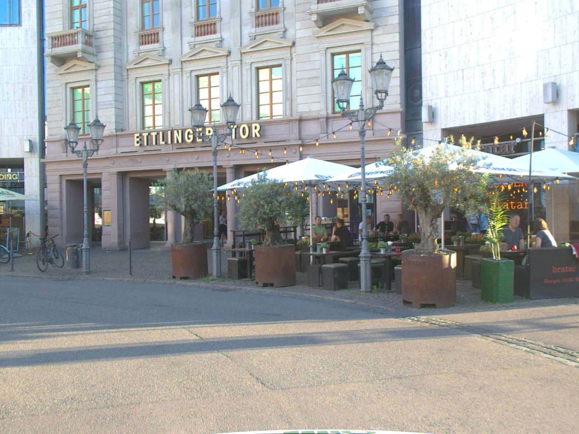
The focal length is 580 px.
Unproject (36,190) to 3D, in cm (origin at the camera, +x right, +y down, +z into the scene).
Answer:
(-1207, -119, 2808)

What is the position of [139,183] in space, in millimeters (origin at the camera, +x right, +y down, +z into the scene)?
(-6822, -1446, 26612)

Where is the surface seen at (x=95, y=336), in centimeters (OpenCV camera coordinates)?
(-252, 148, 763)

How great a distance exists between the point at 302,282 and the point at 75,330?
21.5 ft

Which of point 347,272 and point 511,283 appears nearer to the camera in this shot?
point 511,283

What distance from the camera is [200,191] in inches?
604

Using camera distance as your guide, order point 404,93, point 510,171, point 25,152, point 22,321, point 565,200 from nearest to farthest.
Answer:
1. point 22,321
2. point 510,171
3. point 565,200
4. point 404,93
5. point 25,152

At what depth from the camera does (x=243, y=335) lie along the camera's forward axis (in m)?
7.54

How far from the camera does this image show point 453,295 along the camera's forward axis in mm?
10052

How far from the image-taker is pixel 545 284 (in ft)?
34.3

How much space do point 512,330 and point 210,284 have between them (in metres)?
8.19

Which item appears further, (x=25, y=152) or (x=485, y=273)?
(x=25, y=152)

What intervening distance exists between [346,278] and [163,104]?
1588 centimetres

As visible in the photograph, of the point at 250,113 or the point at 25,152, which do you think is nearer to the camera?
the point at 250,113

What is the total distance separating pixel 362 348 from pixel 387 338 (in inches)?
27.8

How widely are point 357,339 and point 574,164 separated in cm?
826

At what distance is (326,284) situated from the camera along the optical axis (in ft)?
41.4

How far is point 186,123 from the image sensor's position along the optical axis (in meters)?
25.2

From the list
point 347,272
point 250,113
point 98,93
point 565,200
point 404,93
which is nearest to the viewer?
point 347,272

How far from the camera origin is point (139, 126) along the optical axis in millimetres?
26152

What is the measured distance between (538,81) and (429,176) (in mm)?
9710

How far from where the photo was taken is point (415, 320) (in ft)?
28.1

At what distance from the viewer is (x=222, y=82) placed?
80.0 ft
